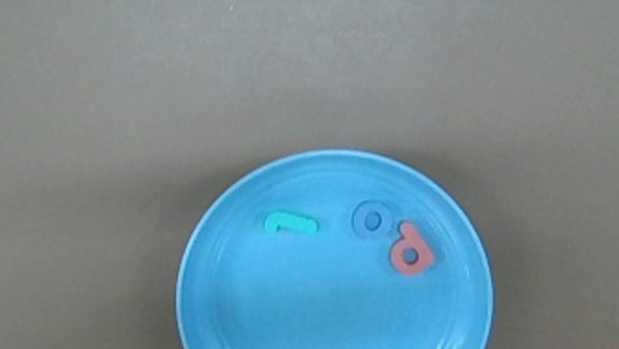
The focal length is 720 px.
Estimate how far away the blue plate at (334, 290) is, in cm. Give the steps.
Real size ≈ 19.5 cm
Opposite edges: (178, 300), (492, 300)
Apparent size = 492 - 178 = 314 px
Depth = focal length · real size / apparent size = 720 · 19.5 / 314 = 44.7 cm
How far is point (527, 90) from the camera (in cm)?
44.3
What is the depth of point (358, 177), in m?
0.447
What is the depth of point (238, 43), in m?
0.442
